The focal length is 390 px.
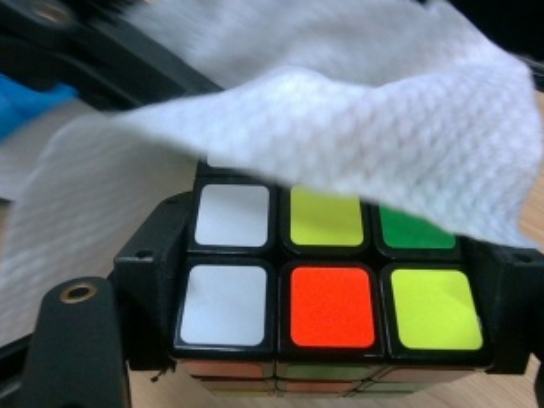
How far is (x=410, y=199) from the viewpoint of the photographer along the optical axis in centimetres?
7.9

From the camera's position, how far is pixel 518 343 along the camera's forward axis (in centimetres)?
6.3

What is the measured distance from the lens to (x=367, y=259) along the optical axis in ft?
0.235

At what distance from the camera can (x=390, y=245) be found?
71 millimetres

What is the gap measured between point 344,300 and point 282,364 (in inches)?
0.57

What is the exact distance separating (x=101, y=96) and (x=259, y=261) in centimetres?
5.5

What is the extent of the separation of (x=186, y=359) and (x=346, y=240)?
0.113ft

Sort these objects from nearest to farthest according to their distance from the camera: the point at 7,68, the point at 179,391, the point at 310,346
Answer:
1. the point at 310,346
2. the point at 7,68
3. the point at 179,391

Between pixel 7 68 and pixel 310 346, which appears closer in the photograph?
pixel 310 346

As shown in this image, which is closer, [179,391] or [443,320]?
[443,320]

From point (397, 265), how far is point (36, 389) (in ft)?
0.186

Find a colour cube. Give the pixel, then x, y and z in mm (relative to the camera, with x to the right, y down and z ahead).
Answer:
(330,282), at (10, 14, 67)

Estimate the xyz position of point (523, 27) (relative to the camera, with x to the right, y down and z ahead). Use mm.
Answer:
(1119, -785, 1692)

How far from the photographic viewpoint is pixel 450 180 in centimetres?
8.3

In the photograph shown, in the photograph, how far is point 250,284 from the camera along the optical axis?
0.219 feet

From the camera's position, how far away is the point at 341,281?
0.219 feet

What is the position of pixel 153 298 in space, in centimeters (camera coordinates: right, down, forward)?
(-1.9, 1.5, 6.3)

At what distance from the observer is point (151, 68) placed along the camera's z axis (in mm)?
86
